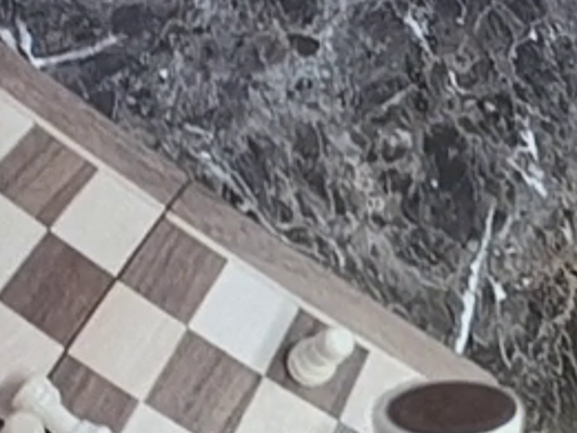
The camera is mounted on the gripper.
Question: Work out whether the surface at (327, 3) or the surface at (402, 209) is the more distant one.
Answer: the surface at (327, 3)

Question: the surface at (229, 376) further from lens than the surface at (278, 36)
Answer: no

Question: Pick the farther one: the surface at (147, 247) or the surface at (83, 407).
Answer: the surface at (147, 247)

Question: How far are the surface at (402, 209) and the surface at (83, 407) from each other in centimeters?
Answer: 17.8 centimeters

